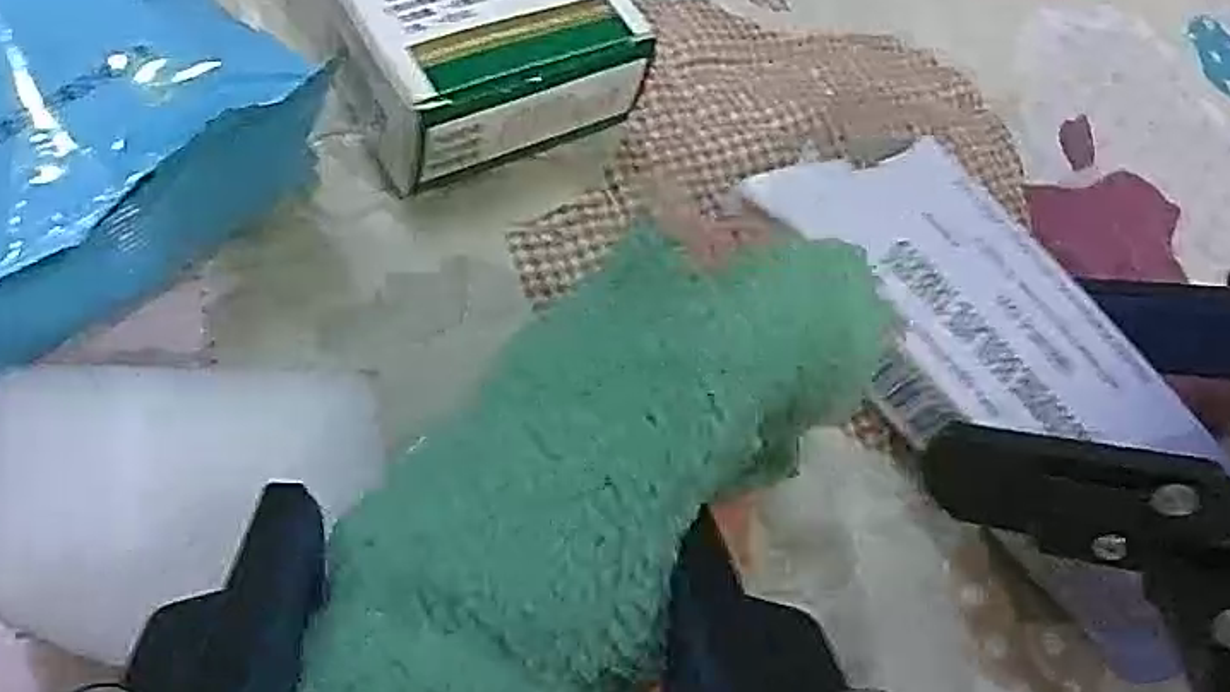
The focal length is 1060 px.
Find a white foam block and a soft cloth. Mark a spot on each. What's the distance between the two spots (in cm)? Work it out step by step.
White foam block: at (119, 482), depth ≈ 13.3 cm
Soft cloth: at (490, 636), depth ≈ 10.1 cm
Offset in the image plane ≈ 5.0 cm
Depth offset = 13.3 - 10.1 = 3.2 cm
Total distance = √(offset in the image plane² + depth offset²) = √(5.0² + 3.2²) = 5.9 cm
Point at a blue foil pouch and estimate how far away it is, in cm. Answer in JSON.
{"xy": [89, 127], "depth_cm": 14.1}
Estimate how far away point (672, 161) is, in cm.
21.1
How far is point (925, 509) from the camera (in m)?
0.18
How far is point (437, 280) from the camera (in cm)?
19.0
